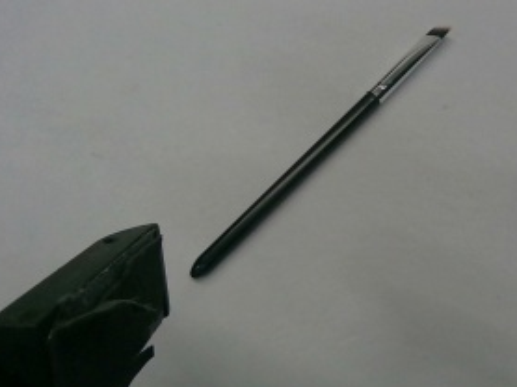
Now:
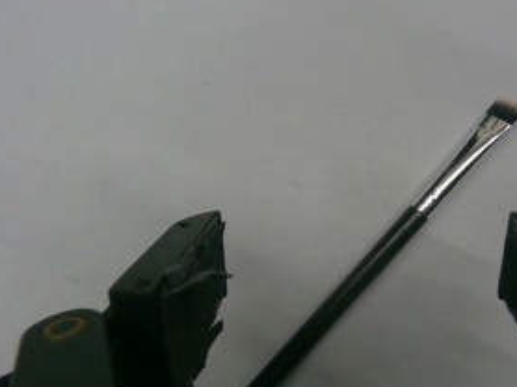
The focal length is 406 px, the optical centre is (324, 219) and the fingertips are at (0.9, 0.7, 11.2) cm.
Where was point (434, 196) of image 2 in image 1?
[386, 85]
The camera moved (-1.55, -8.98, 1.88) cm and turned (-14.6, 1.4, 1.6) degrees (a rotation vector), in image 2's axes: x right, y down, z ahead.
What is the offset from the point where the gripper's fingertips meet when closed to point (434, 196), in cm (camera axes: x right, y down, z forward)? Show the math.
In image 1: (386, 85)
Lens distortion: small
With the camera's turn undone = (386, 85) rotated by (14.6, -1.4, -1.6) degrees = (377, -44)
Parallax in y = -44 − 196 = -240 px
Pixels from centre = -44 − 219 = -263 px
Depth = (focal length × move down − pixels from centre × move ahead) / parallax = (406 × (-8.98) − (-263) × 1.88) / (-240) = (-3645.88 − (-494.44)) / (-240) = -3151.44 / (-240) = 13.1 cm
Right of the camera = (x − centre x) × depth / focal length = (434 − 324) × 13.1 / 406 = 3.5 cm
Down from the camera = (y − centre y) × depth / focal length = (196 − 219) × 13.1 / 406 = -0.7 cm
Offset = (right, down, depth) − fingertips = (3.5, -0.7, 13.1) − (0.9, 0.7, 11.2) = (2.6, -1.4, 1.9) cm
Would the fingertips close on that exact spot? no
